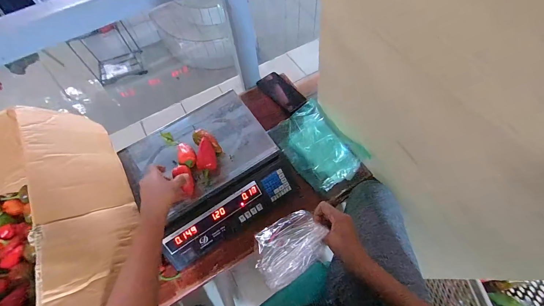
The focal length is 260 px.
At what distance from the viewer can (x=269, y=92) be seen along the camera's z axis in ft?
2.712

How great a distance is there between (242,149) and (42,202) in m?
0.371

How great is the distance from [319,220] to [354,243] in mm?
74

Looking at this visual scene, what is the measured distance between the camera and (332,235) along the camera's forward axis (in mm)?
473

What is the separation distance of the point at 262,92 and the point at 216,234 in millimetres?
463

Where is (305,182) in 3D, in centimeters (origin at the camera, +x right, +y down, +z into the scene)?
(8.5, 7.3, 64.4)

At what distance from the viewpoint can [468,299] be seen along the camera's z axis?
61.9 cm

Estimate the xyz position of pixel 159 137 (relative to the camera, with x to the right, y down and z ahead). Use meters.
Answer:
(-0.276, -0.037, 0.630)

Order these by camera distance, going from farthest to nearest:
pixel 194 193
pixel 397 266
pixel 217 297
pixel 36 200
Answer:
pixel 217 297
pixel 194 193
pixel 397 266
pixel 36 200

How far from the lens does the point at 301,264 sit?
0.453m

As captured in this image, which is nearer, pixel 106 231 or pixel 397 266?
pixel 106 231

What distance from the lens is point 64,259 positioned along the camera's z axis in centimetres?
37.9

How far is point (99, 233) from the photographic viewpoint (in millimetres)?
434

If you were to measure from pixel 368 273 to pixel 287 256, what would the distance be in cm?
13.6

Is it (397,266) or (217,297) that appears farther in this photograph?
(217,297)

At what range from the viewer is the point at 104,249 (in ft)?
1.395

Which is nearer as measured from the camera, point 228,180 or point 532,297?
point 228,180

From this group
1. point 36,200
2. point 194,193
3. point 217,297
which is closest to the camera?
point 36,200

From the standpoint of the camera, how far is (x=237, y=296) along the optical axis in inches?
36.26

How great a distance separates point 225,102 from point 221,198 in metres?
0.251

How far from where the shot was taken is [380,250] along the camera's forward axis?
518 millimetres

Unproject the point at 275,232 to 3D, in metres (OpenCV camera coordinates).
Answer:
(0.006, 0.157, 0.508)

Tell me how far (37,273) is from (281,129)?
1.895 ft
